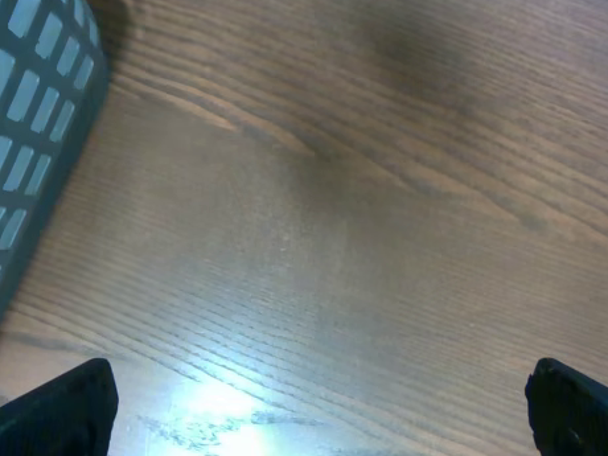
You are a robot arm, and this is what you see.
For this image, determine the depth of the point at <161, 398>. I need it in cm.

30.8 cm

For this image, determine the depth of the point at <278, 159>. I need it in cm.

32.3 cm

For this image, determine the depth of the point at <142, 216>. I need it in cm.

32.0 cm

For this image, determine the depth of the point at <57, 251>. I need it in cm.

31.7 cm

